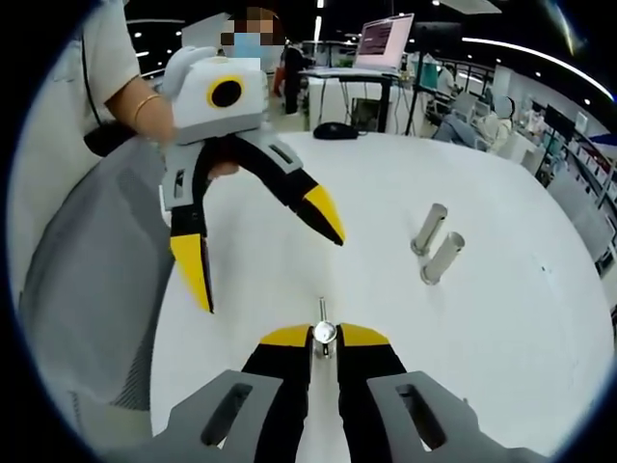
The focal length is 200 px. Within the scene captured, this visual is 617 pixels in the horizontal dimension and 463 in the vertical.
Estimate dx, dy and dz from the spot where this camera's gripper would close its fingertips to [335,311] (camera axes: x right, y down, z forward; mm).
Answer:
(11, 8, 55)

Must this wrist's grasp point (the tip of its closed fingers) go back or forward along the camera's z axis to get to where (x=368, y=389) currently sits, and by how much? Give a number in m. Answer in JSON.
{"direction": "back", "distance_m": 0.075}

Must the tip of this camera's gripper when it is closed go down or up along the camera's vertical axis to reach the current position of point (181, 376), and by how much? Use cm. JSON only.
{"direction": "down", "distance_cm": 6.9}

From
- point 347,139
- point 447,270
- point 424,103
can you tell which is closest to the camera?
point 447,270

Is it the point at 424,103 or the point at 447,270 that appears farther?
the point at 424,103

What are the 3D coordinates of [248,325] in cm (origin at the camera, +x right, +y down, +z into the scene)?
(-6.5, 8.3, 16.7)

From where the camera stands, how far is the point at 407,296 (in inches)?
7.40

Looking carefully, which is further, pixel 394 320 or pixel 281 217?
pixel 281 217

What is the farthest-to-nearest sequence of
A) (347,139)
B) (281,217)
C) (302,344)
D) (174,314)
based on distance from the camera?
(347,139) → (281,217) → (174,314) → (302,344)

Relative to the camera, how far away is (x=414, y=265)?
0.213m

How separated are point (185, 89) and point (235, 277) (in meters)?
0.182

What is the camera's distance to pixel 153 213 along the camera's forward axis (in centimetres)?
22.2

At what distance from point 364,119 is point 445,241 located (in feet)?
8.026

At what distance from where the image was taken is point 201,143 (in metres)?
0.128

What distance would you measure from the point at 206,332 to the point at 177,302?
53mm

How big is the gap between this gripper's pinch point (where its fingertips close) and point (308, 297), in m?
0.065

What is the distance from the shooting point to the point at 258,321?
0.560 feet

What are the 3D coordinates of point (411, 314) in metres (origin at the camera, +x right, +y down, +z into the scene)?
(0.090, 0.078, 0.174)

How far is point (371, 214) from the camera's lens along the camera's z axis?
27.0 centimetres

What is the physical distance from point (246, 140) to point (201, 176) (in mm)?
48

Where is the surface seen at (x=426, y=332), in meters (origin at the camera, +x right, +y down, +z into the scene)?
(0.103, 0.093, 0.160)

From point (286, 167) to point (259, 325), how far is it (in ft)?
0.459

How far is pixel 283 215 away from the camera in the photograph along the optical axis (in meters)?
0.266

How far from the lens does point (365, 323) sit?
17.1 cm

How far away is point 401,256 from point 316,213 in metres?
0.127

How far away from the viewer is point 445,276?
0.202 meters

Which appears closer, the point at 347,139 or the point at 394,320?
the point at 394,320
